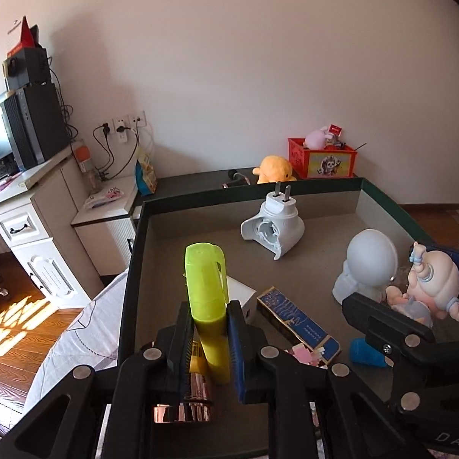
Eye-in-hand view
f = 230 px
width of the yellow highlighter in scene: 1.5 centimeters
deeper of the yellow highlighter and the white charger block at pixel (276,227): The white charger block
